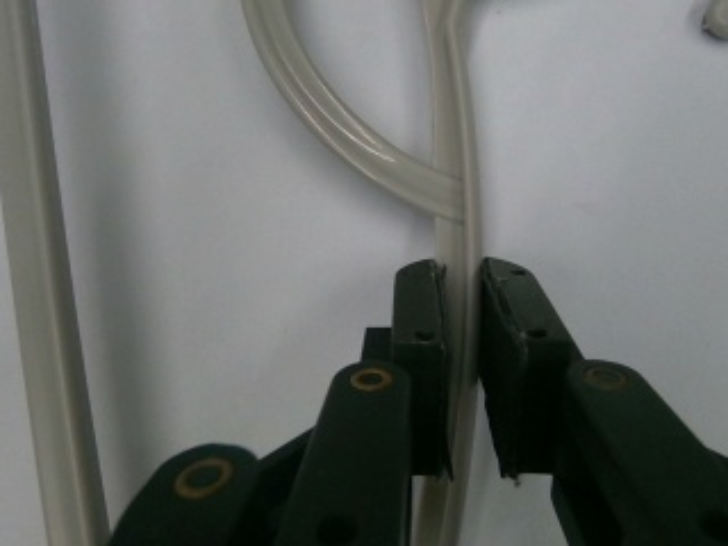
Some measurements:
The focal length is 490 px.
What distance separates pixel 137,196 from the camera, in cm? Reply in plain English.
Relative to the camera, pixel 137,196 sits at a depth of 10.6 centimeters.
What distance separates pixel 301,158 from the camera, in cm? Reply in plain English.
Relative to the camera, pixel 301,158 sits at a depth of 9.6 centimeters.
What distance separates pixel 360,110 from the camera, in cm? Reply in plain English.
Relative to the camera, pixel 360,110 sits at a depth of 9.5 centimeters.
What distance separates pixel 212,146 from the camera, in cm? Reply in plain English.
Relative to the camera, pixel 212,146 sits at a depth of 9.9 centimeters.
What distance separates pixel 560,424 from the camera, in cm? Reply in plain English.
Relative to the camera, pixel 560,424 sits at a depth of 7.2 centimeters.
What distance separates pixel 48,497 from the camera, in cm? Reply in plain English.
Relative to the camera, pixel 48,497 sits at a depth of 9.2 centimeters.
